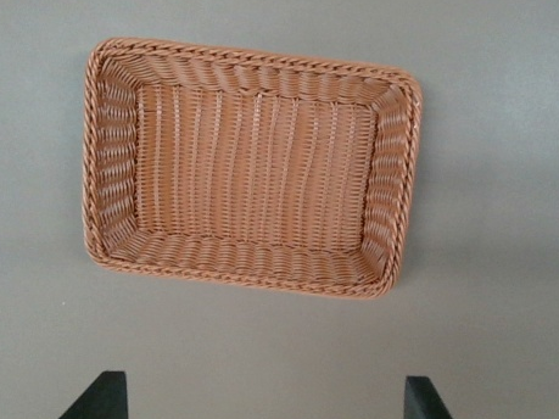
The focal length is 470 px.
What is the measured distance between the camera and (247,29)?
532 millimetres

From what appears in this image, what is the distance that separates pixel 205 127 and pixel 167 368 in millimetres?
308

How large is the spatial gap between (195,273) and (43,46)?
1.022ft

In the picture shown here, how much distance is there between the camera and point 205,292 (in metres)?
0.584

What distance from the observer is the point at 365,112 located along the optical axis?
532 mm

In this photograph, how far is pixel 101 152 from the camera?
1.684 feet

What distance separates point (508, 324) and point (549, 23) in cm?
35.3

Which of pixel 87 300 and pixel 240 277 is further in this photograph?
pixel 87 300

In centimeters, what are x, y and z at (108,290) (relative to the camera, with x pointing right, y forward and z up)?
(-21.1, 59.0, -10.1)

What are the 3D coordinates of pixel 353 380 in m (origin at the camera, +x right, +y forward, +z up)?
(0.095, 0.592, -0.218)

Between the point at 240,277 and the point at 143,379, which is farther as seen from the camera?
the point at 143,379

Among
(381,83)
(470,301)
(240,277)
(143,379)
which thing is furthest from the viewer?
(143,379)

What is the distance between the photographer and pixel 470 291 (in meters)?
0.566

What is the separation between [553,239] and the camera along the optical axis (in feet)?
1.806

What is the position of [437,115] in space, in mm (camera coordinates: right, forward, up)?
(181, 536, 108)

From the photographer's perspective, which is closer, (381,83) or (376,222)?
(381,83)

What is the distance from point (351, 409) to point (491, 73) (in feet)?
1.453

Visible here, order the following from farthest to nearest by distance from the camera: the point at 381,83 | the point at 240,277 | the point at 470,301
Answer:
the point at 470,301, the point at 240,277, the point at 381,83

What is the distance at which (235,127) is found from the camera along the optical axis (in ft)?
1.783

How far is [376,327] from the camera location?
0.579 m

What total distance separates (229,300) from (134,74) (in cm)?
28.3

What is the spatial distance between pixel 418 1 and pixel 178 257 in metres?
0.389

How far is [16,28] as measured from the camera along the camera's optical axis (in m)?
0.546
